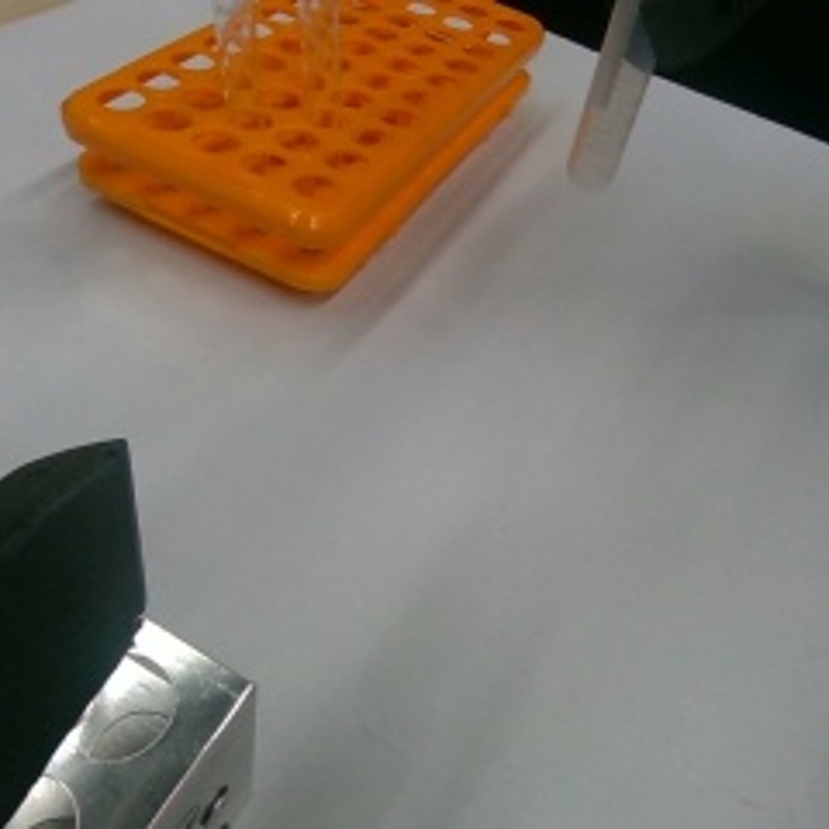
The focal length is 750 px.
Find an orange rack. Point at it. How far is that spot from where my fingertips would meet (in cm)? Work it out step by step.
Where the fingertips would meet: at (499, 464), depth ≈ 11.4 cm
Orange rack: at (281, 164), depth ≈ 29.0 cm
Forward = object depth - fingertip depth = 29.0 - 11.4 = 17.6 cm
Right of the fingertips ≈ -6.9 cm
Down from the fingertips ≈ -10.5 cm
Distance = √(forward² + right² + down²) = √(17.6² + (-6.9)² + (-10.5)²) = 21.6 cm
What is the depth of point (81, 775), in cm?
12.2
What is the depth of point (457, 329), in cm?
31.5
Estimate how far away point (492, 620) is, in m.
0.234
